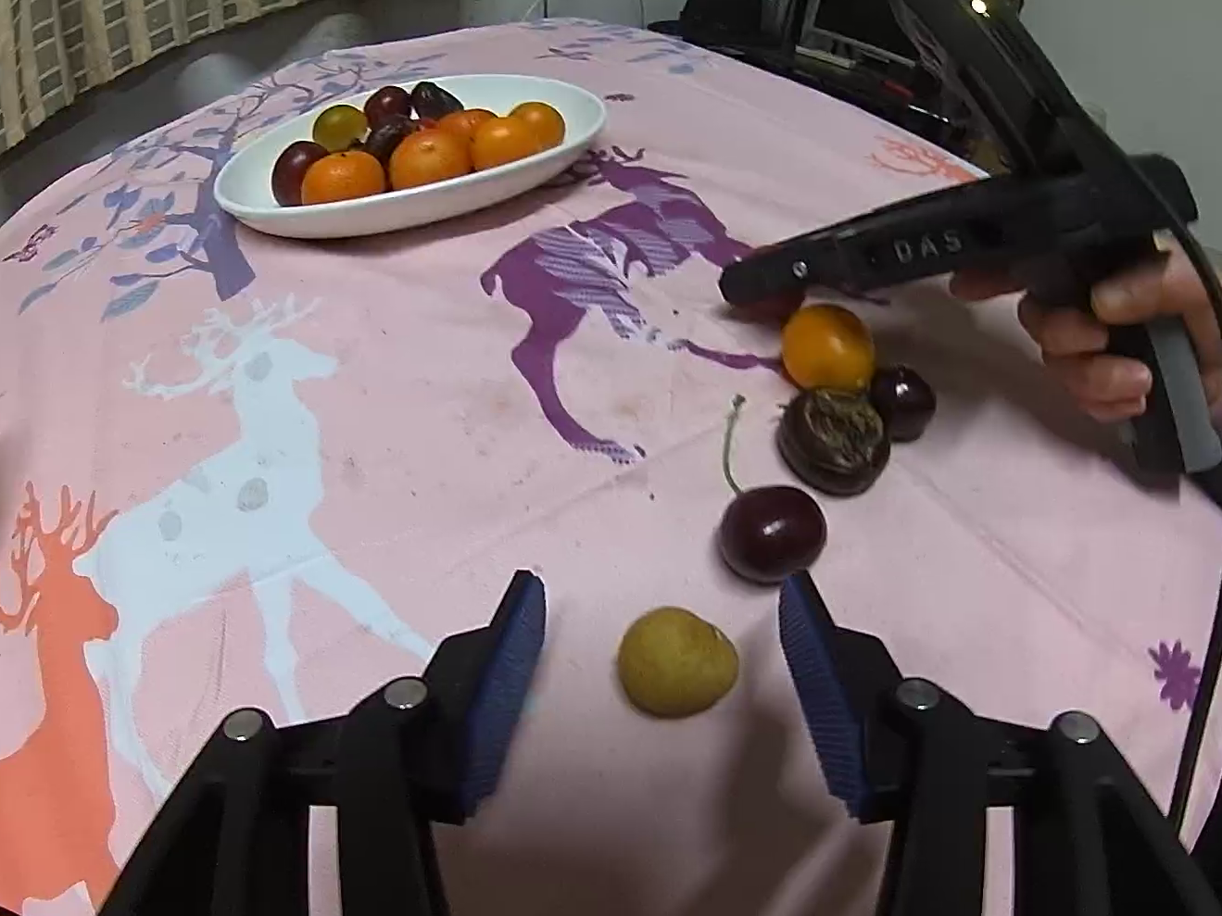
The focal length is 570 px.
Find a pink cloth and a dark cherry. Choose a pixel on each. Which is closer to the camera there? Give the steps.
Pink cloth: pixel (331, 447), depth ≈ 17.1 cm
Dark cherry: pixel (773, 531), depth ≈ 14.6 cm
Depths: 14.6 < 17.1
Closer to the camera: dark cherry
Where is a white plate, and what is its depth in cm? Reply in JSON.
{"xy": [243, 188], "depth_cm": 25.9}
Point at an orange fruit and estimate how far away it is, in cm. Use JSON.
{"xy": [825, 343], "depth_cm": 19.6}
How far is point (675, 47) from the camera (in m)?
0.549
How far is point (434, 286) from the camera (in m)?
0.229
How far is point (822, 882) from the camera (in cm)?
10.3
